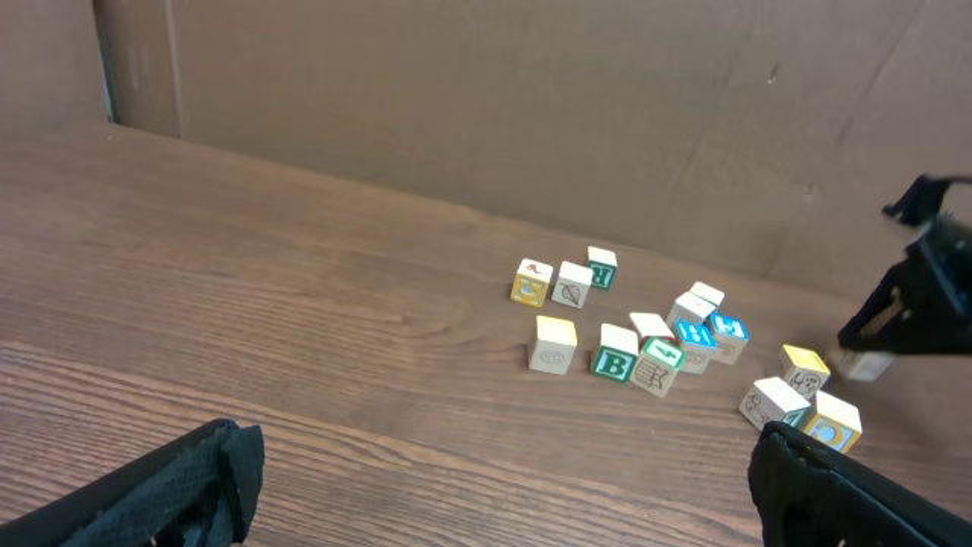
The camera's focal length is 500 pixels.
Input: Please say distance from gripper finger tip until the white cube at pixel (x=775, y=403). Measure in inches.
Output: 13.5 inches.
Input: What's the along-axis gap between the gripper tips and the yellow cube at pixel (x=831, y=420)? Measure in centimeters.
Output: 20.2 centimeters.
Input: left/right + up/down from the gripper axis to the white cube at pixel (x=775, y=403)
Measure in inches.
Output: Right by 8.3 inches / down by 6.7 inches.
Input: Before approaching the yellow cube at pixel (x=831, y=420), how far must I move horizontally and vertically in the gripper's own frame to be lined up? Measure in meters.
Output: Right by 0.250 meters / down by 0.178 meters.
